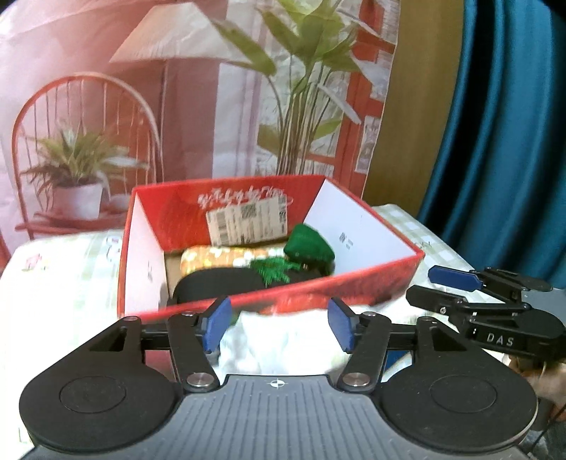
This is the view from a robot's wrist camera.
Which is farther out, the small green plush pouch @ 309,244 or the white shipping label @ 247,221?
white shipping label
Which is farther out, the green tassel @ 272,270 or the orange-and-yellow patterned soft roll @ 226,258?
orange-and-yellow patterned soft roll
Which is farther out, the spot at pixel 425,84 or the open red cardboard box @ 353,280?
spot at pixel 425,84
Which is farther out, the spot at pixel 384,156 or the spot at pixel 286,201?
spot at pixel 384,156
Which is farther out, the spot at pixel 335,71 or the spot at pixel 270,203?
spot at pixel 335,71
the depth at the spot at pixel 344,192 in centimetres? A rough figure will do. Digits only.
37
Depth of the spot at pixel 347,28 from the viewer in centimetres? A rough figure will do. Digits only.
40
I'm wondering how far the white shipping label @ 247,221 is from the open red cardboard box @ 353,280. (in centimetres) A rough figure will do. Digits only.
22
